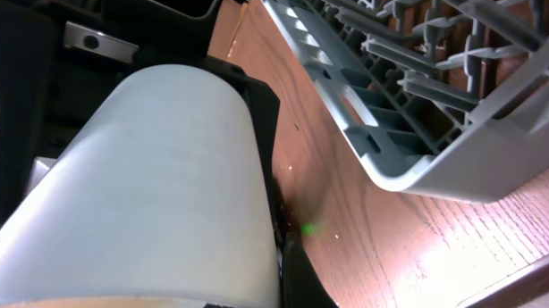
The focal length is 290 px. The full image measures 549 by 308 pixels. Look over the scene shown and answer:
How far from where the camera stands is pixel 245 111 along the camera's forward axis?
0.13 m

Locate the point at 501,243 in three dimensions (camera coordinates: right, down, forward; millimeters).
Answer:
(167, 66, 214)

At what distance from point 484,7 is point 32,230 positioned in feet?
0.72

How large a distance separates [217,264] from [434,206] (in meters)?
0.25

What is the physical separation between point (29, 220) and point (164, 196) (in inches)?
1.25

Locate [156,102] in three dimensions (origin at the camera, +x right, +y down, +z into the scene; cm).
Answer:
(-4.2, -1.8, 10.1)

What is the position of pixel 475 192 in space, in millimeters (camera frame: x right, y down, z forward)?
(138, 26, 200)

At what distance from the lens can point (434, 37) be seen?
0.865 feet

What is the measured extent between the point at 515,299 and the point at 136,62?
11.06 inches

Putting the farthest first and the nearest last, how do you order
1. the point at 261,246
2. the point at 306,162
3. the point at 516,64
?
the point at 306,162 > the point at 516,64 > the point at 261,246

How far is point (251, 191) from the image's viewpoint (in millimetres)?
97

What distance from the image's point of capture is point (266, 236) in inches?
3.38

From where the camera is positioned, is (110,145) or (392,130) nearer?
(110,145)

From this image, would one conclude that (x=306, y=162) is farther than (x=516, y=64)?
Yes

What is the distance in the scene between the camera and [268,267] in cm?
7.3

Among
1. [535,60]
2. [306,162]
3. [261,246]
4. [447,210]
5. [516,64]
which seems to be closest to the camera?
[261,246]

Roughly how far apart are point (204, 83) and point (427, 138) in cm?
21.5

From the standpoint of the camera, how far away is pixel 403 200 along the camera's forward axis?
287 mm

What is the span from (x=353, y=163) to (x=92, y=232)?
1.047ft

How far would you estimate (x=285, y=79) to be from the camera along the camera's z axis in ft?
1.71

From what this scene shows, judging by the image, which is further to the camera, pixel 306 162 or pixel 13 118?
pixel 306 162

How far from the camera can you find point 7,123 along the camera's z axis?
0.08 meters

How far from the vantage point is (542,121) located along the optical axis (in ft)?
0.51
